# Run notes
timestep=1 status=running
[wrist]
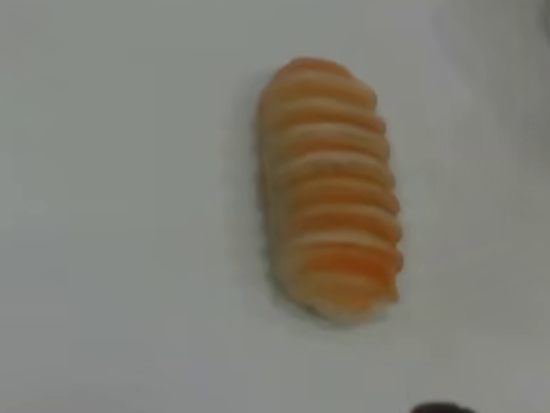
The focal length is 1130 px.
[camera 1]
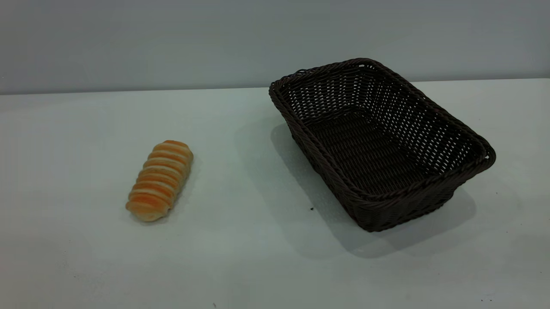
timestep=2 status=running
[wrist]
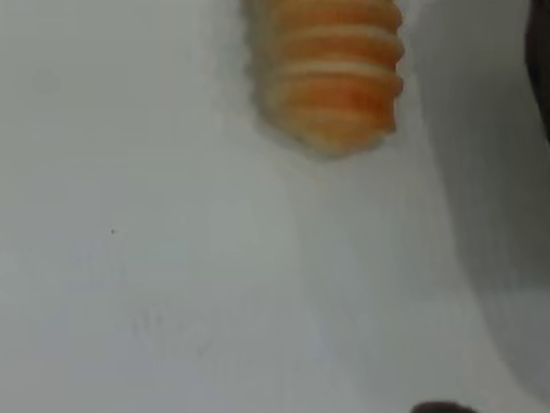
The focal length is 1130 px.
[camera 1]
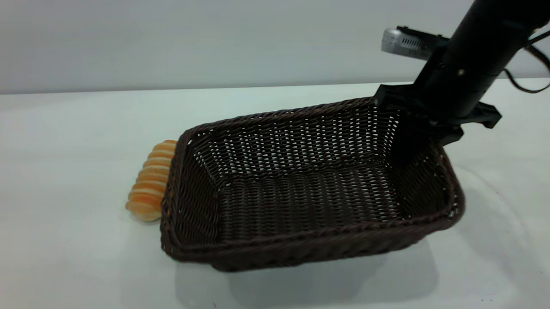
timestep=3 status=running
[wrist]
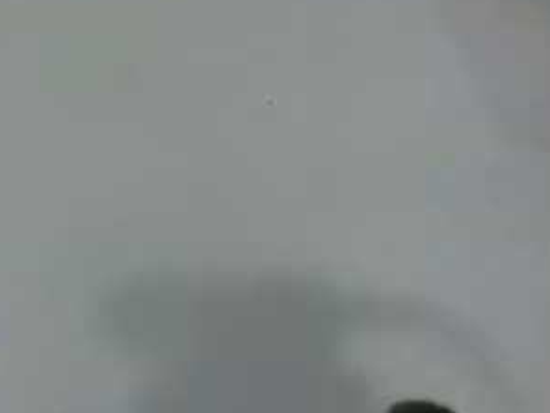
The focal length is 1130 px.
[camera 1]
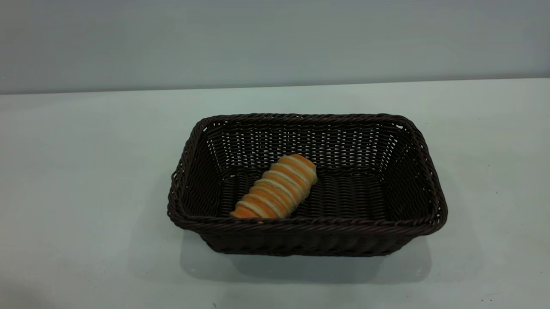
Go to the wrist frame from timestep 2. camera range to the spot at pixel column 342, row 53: 46.7 centimeters.
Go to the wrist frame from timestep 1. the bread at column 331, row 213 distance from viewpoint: 52.6 centimeters.
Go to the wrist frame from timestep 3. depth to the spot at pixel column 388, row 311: 49.9 centimeters.
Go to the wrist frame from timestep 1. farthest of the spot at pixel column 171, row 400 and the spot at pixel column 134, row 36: The spot at pixel column 134, row 36.
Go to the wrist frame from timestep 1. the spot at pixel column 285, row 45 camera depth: 64.7 centimeters.
